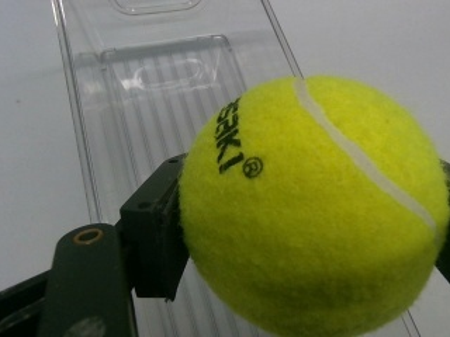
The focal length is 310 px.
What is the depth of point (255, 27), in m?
0.252
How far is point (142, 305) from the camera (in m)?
0.170
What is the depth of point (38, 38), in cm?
21.5
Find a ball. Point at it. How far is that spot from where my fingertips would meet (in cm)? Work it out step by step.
Where the fingertips would meet: pixel (297, 174), depth ~ 11.2 cm
Ball: pixel (314, 187), depth ~ 4.6 cm
Ahead = object depth - fingertip depth = 4.6 - 11.2 = -6.6 cm
Right of the fingertips ~ -0.3 cm
Down from the fingertips ~ 0.1 cm
Straight-line distance = sqrt(ahead**2 + right**2 + down**2) = sqrt((-6.6)**2 + (-0.3)**2 + 0.1**2) = 6.6 cm
